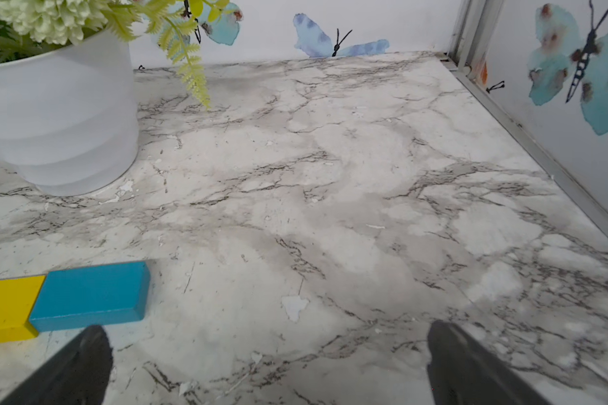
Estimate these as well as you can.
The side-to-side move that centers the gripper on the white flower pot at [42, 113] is 14 cm to the left.
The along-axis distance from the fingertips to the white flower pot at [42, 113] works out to 13 cm.
